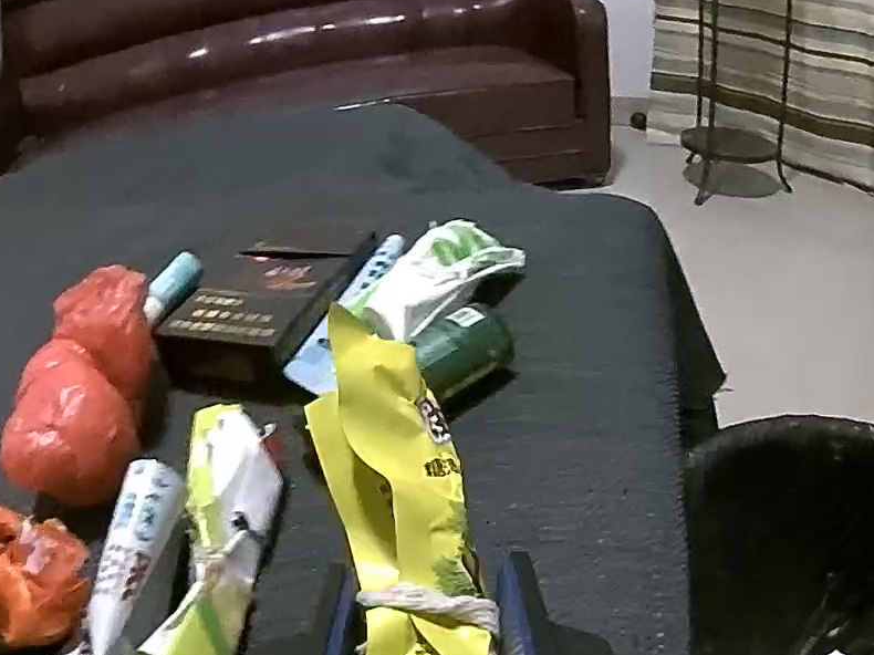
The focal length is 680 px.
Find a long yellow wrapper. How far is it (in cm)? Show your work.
Location: (406, 435)
Opposite edges: (352, 564), (471, 541)
Span in the image = sqrt((471 - 352)^2 + (564 - 541)^2) = 121 px
Real span ≈ 2.1 cm
Distance from the camera = focal length * real span / span in the image = 680 * 2.1 / 121 = 11.8 cm
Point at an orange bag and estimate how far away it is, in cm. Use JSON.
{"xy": [8, 568], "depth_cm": 14.7}
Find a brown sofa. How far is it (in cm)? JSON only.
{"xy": [284, 26], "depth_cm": 175.5}
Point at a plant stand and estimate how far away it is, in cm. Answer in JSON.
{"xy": [736, 146], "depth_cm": 158.7}
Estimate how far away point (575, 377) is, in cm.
21.8
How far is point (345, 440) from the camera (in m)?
0.131
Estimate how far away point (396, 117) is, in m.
0.535
